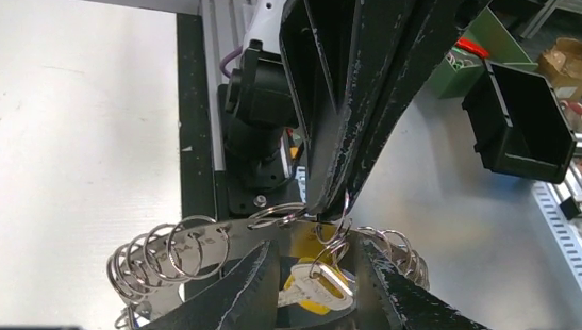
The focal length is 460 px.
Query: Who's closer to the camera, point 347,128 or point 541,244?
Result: Point 347,128, it seems.
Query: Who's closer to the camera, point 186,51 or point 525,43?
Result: Point 186,51, it seems.
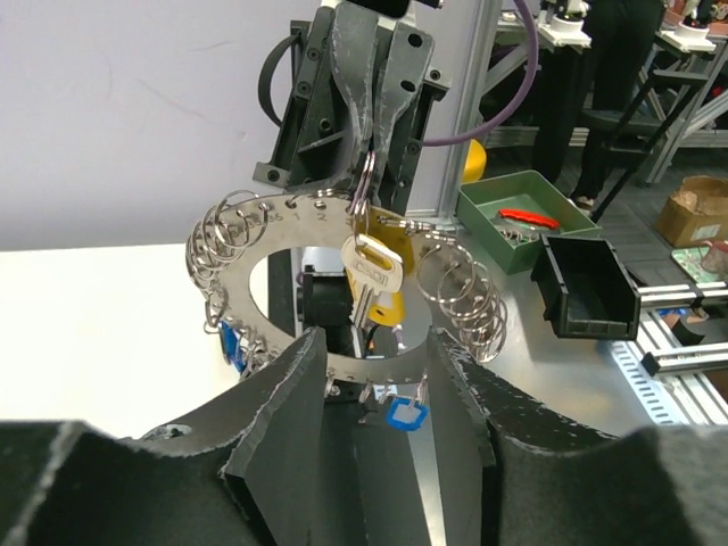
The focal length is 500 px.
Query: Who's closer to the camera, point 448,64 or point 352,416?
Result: Point 352,416, it seems.
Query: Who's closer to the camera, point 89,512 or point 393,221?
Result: Point 89,512, it seems.
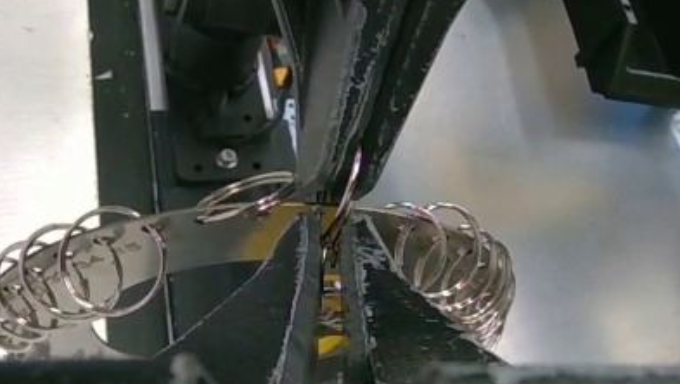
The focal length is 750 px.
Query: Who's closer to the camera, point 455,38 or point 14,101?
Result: Point 14,101, it seems.
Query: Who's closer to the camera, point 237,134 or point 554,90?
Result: Point 237,134, it seems.
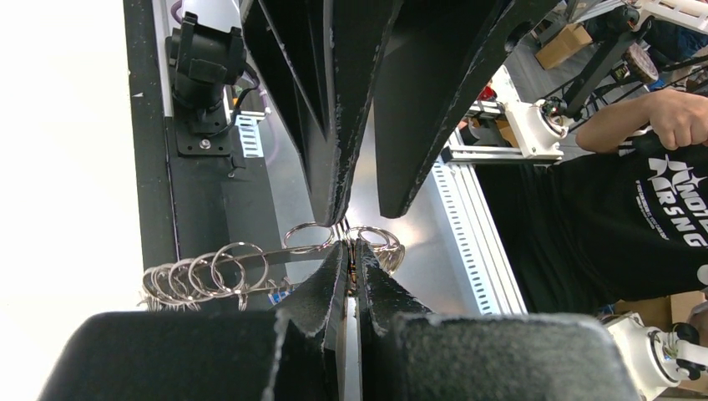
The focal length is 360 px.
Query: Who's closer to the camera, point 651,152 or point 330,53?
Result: Point 330,53, it seems.
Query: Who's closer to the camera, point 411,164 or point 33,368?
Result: Point 411,164, it seems.
